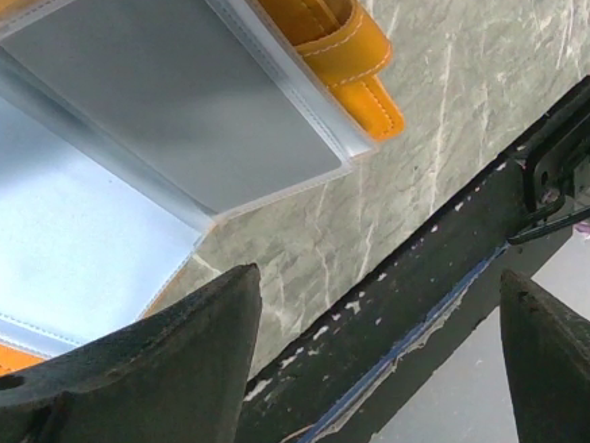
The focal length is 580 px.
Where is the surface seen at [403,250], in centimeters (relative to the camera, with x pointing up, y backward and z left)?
(-1.6, -31.0, -5.9)

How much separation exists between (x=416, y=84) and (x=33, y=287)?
16.9 cm

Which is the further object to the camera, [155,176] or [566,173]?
[566,173]

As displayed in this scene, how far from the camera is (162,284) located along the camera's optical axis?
0.729 ft

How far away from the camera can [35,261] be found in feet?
0.623

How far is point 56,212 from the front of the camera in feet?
0.618

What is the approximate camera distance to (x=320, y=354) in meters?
0.304

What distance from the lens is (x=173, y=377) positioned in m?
0.099

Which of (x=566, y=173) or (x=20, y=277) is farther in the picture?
(x=566, y=173)

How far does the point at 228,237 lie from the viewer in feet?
0.776

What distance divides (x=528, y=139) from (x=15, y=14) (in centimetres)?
27.7

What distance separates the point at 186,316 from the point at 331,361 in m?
0.212

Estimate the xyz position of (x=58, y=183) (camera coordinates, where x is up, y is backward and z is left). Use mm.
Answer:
(11, -185, 67)

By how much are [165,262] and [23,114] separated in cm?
7.1

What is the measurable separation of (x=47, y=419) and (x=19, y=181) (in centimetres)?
12.6

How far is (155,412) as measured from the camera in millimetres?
93

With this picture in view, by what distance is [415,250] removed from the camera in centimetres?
31.3

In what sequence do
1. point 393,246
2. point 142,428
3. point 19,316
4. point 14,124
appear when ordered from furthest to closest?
point 393,246
point 19,316
point 14,124
point 142,428

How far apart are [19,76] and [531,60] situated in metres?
0.247

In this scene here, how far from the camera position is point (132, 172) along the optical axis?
0.196m

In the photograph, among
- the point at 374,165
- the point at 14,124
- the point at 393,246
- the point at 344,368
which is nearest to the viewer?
the point at 14,124

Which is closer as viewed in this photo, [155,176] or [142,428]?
[142,428]

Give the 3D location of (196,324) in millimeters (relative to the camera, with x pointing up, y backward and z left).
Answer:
(-18, -109, 17)
